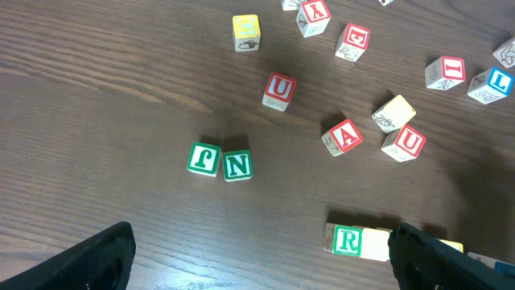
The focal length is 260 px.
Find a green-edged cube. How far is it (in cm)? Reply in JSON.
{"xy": [344, 237], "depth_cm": 26.9}
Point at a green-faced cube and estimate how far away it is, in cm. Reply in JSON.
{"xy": [204, 154], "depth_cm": 27.3}
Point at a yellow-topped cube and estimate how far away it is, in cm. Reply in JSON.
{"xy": [245, 28], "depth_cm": 30.6}
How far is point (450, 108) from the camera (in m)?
0.344
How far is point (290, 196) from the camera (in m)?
0.303
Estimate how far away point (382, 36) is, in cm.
35.7
